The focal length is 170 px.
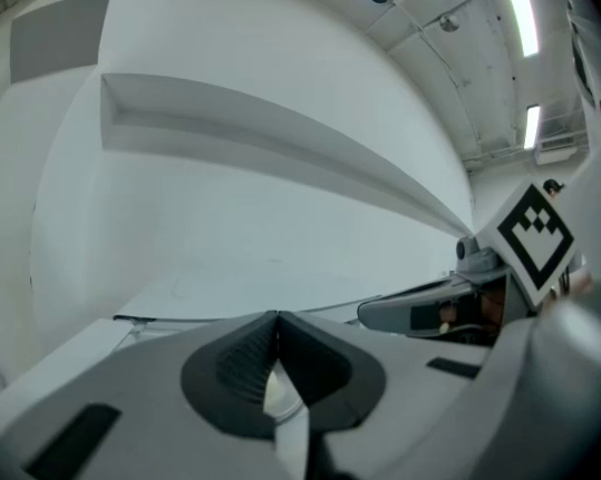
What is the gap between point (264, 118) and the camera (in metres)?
0.438

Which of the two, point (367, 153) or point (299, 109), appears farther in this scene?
point (367, 153)

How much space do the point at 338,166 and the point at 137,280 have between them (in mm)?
830

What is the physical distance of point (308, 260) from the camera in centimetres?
60.1

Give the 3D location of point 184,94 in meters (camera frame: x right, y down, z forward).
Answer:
(-0.303, -0.395, 0.295)

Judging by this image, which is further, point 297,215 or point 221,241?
point 297,215

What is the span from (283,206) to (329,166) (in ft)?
0.966

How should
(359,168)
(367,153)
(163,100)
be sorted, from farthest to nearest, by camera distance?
(359,168) > (367,153) > (163,100)

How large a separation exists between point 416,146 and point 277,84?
96.5 cm

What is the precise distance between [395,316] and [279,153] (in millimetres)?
588

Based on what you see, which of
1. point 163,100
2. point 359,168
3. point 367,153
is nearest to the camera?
point 163,100

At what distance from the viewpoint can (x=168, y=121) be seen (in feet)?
1.159

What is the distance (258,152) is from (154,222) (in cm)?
38.9

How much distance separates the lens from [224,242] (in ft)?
1.480

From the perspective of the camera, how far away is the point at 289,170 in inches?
22.50

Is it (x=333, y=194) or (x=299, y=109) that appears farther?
(x=333, y=194)

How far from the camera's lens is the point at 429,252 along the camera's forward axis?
125.9cm

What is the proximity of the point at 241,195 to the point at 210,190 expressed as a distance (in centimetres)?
9.4

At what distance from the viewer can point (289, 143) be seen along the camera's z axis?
0.575 meters

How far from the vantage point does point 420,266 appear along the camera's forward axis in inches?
44.99

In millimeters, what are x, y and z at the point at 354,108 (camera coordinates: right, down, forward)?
(228, -523, 558)

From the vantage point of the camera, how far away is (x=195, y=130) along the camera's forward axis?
0.401 m

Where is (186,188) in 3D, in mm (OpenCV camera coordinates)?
(-317, -143, 395)
